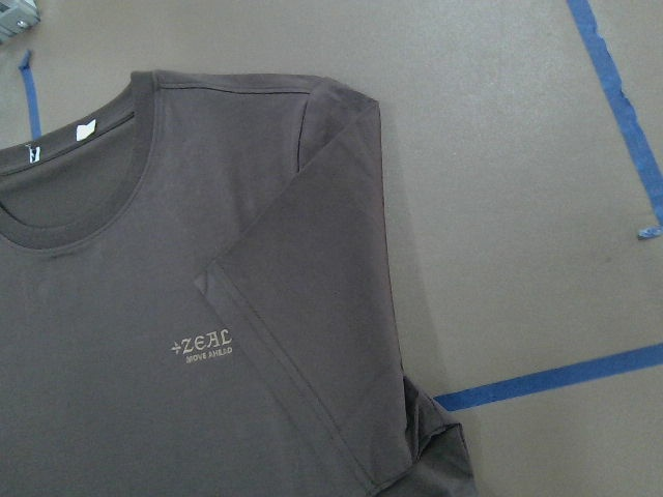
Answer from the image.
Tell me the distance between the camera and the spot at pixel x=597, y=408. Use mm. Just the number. 248
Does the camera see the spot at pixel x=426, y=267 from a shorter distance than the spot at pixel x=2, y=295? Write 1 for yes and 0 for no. 1
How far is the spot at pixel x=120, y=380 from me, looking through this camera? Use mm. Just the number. 340
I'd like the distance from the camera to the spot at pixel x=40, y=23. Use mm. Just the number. 408
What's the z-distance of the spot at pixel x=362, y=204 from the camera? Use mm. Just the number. 297
